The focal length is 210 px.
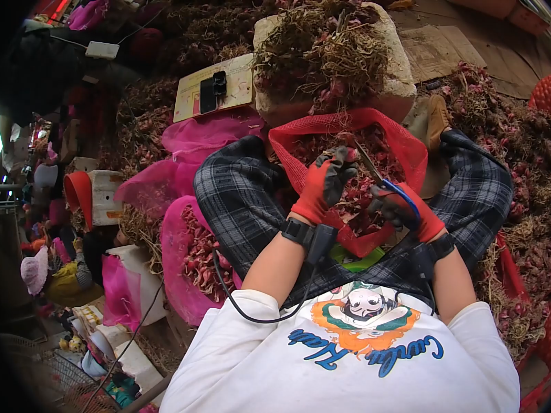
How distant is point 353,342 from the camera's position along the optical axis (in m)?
0.20

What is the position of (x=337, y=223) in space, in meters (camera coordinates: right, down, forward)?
(0.134, 0.038, 0.446)

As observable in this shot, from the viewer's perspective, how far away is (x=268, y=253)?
0.35 m

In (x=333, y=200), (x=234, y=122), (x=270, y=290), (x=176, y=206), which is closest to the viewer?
(x=270, y=290)

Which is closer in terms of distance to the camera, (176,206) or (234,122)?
(176,206)

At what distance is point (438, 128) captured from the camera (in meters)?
0.54

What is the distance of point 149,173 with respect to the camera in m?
0.67

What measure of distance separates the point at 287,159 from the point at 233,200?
16.6 cm

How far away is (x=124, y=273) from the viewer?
0.86 metres

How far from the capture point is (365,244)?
0.43 metres

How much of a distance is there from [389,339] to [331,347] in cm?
7.2

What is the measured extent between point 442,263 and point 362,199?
0.779 feet

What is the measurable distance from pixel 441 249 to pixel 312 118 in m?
0.38

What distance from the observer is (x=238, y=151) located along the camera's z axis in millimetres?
548

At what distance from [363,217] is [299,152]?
0.24 m

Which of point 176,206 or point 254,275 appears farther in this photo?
point 176,206

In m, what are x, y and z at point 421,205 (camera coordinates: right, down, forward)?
(0.254, 0.000, 0.304)

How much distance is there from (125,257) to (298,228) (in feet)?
3.48

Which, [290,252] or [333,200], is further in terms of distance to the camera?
[333,200]

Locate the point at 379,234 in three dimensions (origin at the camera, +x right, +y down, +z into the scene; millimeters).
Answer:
(229, 65, 426)

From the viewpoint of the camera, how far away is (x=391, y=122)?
366 mm

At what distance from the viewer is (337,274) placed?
0.41 meters

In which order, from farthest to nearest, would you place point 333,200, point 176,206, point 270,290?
point 176,206 > point 333,200 > point 270,290
